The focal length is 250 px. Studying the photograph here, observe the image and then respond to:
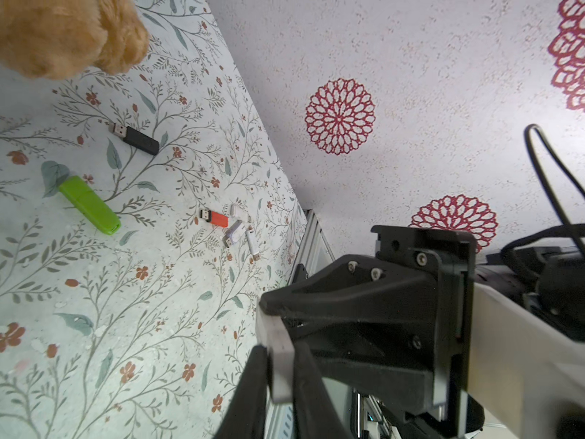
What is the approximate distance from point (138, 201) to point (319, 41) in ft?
1.728

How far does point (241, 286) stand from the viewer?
39.5 cm

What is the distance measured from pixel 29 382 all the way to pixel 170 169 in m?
0.222

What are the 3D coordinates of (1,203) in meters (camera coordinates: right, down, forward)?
(-0.213, -0.011, 0.173)

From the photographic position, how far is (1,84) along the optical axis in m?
0.186

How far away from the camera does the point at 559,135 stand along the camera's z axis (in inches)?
21.98

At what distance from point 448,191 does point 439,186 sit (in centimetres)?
2.8

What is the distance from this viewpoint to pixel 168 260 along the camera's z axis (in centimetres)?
28.2

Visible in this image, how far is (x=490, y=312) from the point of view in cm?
12.1

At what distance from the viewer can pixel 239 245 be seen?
0.414 meters

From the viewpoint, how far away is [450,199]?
68.8 cm

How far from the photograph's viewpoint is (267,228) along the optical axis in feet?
1.681

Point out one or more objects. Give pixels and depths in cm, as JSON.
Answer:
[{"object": "black drive", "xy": [134, 138], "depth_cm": 26.9}, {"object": "green drive", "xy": [89, 204], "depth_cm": 21.8}, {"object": "white usb drive", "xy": [280, 342], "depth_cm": 9.2}, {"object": "red drive", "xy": [214, 218], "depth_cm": 36.3}]

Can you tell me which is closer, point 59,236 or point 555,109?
point 59,236

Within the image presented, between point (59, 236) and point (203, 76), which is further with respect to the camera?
point (203, 76)

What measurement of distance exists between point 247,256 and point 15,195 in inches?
11.49

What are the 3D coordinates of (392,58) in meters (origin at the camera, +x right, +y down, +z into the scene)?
(0.222, -0.336, 0.551)
